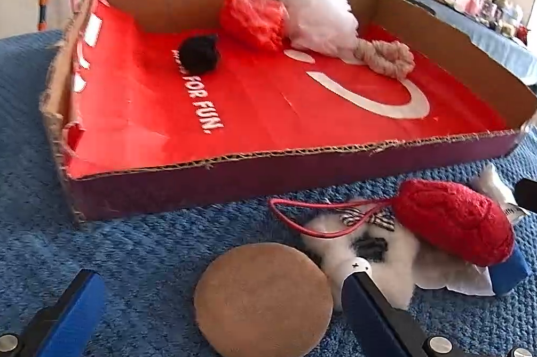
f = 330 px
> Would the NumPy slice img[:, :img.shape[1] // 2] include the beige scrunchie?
no
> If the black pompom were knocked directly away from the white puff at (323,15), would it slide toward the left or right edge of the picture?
left
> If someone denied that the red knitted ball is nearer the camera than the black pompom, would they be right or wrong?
wrong
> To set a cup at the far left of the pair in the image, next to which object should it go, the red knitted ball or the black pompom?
the black pompom
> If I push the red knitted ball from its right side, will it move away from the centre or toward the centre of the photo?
toward the centre
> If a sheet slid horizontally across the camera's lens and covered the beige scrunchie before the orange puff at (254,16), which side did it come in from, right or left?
right
